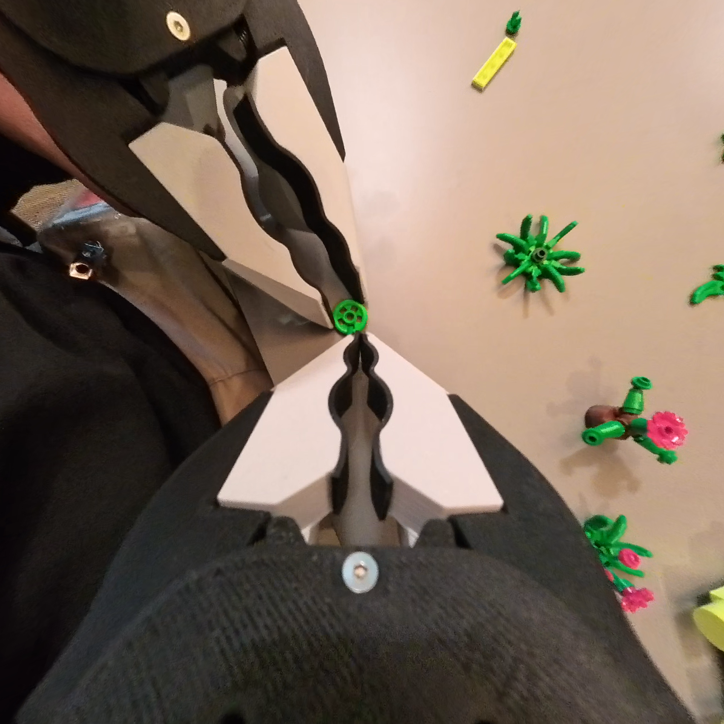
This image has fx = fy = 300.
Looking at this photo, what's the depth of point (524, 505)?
6.4 cm
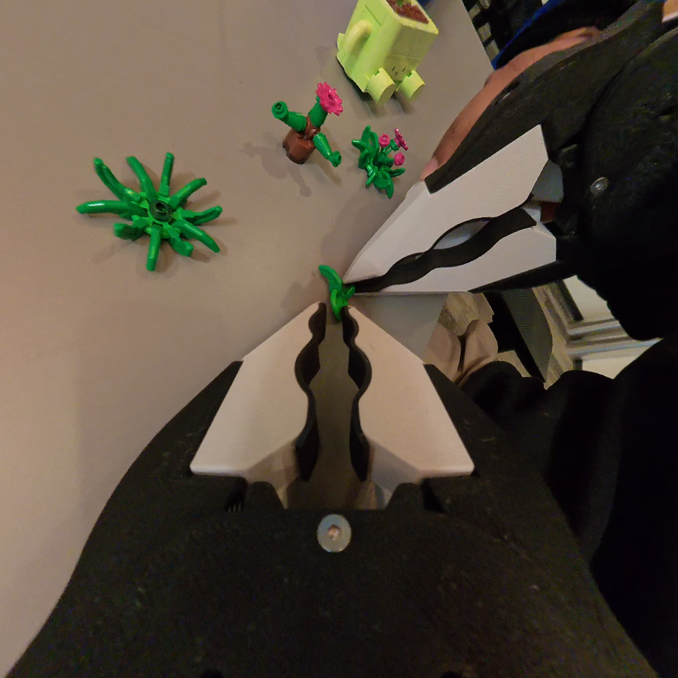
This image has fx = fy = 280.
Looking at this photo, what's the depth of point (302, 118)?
14.4 cm
